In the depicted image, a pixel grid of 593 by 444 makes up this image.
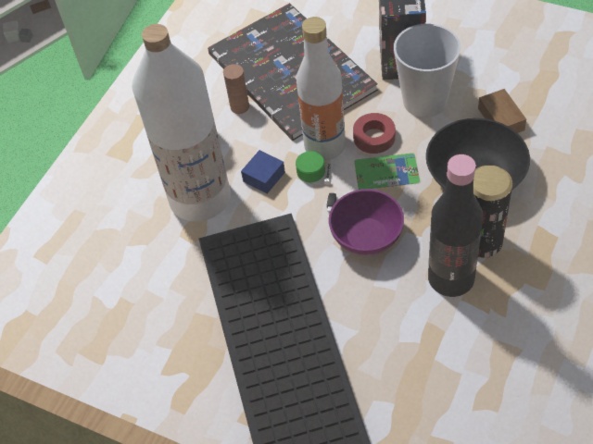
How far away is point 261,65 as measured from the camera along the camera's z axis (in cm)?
146.5

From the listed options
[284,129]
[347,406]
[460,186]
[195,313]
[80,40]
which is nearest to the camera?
[460,186]

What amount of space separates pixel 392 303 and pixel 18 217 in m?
0.54

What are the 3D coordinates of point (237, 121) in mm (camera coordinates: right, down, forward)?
(-87, -149, 1422)

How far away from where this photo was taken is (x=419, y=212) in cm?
130.1

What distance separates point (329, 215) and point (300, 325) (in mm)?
156

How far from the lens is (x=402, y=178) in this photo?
1.33 meters

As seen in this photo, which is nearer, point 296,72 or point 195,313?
point 195,313

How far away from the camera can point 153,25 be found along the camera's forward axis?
1.10 metres

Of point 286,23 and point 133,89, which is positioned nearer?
point 133,89

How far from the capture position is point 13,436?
1016 millimetres

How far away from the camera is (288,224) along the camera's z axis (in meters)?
1.29

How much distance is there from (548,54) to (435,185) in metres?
0.30

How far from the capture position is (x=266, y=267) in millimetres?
1249

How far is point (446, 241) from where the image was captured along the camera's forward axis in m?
1.12

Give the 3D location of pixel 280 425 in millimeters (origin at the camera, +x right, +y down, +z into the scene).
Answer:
(-19, 238, 1121)

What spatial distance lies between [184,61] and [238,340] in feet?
1.14
